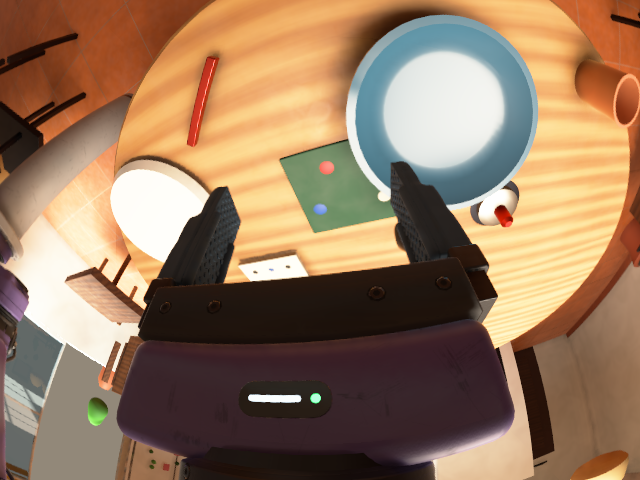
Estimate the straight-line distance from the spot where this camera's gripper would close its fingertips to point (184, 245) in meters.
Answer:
0.078

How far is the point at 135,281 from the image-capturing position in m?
2.108

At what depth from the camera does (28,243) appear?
4.354ft

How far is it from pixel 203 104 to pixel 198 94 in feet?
0.054

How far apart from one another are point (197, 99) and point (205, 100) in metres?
0.011

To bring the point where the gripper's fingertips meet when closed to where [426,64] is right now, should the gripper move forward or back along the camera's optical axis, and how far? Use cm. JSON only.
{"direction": "forward", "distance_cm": 9.3}

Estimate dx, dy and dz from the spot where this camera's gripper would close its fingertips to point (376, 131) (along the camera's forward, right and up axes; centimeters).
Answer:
(15.6, 7.8, 11.1)

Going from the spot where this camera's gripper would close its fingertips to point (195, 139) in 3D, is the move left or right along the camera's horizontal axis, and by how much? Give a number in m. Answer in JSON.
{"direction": "left", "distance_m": 0.178}

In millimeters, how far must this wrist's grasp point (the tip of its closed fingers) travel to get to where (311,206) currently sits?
285

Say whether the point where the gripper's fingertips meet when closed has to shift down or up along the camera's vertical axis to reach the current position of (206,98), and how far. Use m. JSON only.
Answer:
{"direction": "up", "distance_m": 0.165}

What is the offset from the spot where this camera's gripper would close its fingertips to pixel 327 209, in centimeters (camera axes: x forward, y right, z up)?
(28.6, 1.8, 2.4)

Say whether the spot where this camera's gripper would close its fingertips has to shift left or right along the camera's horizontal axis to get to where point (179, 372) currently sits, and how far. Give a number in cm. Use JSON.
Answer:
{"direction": "left", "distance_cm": 2.8}

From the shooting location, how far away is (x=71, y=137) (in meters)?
0.348

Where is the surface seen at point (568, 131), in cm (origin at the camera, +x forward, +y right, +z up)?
(27.5, 43.3, 18.9)

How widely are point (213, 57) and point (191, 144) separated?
13.6 centimetres

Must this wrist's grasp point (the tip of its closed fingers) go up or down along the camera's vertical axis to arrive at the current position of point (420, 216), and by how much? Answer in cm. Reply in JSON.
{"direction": "down", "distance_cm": 1.8}

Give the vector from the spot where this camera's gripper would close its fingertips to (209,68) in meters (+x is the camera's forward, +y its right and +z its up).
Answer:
(0.108, -0.135, 0.190)

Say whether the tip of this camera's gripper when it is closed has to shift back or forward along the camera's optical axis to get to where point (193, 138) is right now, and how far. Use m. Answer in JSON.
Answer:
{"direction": "forward", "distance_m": 0.180}

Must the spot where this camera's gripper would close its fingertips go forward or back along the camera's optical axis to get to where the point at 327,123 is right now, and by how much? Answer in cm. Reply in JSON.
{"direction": "forward", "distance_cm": 18.3}

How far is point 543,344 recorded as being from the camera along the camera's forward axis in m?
2.993
